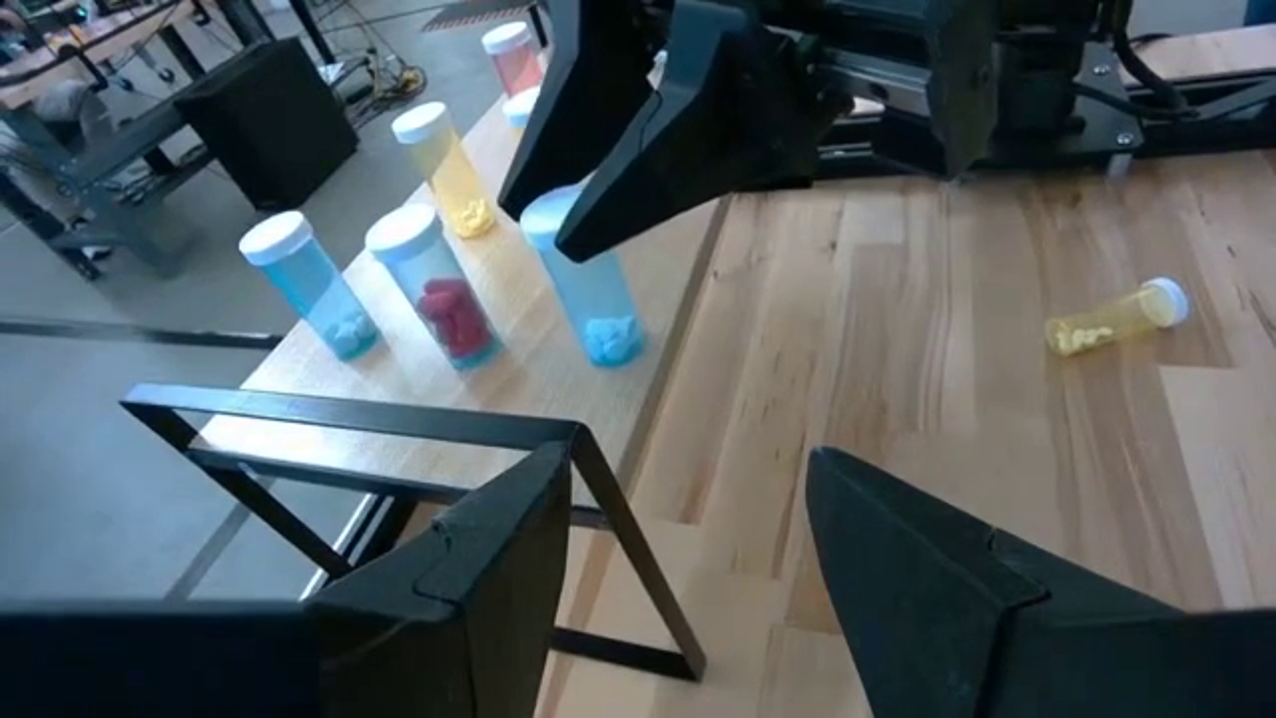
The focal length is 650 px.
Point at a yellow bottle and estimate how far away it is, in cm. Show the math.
Position in the image: (423, 128)
Edge pixels: (413, 107), (476, 234)
Apparent span = sqrt((476 - 413)^2 + (234 - 107)^2) = 142 px
True span ≈ 6.4 cm
Depth = focal length * true span / apparent span = 650 * 6.4 / 142 = 29.3 cm
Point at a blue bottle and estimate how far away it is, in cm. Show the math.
Position in the image: (282, 248)
Edge pixels: (261, 222), (373, 344)
Apparent span = sqrt((373 - 261)^2 + (344 - 222)^2) = 166 px
True span ≈ 6.3 cm
Depth = focal length * true span / apparent span = 650 * 6.3 / 166 = 24.7 cm
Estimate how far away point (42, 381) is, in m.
2.33
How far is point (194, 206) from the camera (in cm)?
313.3
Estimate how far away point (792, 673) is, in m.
0.28
